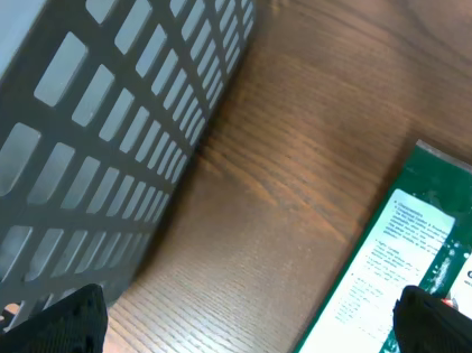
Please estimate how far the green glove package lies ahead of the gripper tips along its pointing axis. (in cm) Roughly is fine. 16 cm.
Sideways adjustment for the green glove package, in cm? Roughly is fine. 17 cm to the right.
